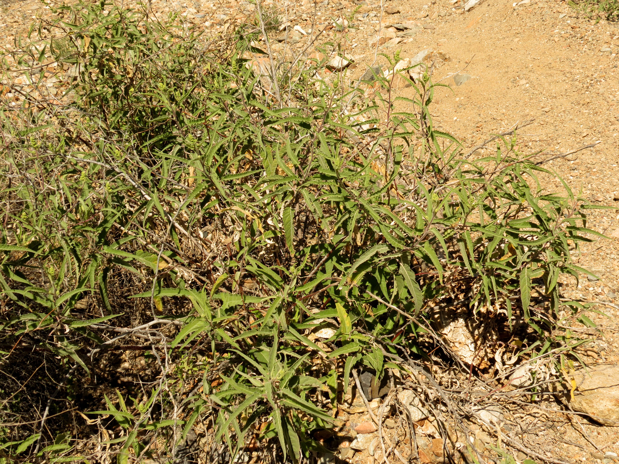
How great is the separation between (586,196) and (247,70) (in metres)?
2.37

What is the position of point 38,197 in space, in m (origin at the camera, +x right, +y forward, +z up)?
(-1.17, 1.81, 0.15)

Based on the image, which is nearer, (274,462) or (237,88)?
(274,462)

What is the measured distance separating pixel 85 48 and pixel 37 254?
1.41 m

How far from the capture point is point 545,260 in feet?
6.30

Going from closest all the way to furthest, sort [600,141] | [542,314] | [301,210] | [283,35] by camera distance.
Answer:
[542,314]
[301,210]
[600,141]
[283,35]

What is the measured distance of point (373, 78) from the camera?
429 centimetres

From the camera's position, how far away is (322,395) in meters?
2.20

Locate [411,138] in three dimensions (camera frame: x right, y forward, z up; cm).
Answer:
(63, 260, 58)

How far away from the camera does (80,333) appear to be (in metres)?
1.82

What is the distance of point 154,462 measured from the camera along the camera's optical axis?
6.89ft

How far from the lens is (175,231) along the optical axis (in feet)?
7.52

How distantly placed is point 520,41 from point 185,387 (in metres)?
4.66

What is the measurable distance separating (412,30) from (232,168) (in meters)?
4.17

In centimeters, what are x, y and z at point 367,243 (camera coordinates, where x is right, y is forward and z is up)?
(30, 217, -6)

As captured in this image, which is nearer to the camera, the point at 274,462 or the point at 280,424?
the point at 280,424

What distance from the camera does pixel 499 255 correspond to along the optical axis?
204 cm

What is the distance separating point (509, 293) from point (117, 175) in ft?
7.00

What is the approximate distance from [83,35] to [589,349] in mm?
3301

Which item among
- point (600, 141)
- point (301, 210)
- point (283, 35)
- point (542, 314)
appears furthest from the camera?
point (283, 35)

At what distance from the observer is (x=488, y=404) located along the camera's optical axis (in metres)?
2.10

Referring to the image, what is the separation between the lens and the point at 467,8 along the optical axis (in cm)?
546

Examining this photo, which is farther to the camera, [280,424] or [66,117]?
[66,117]
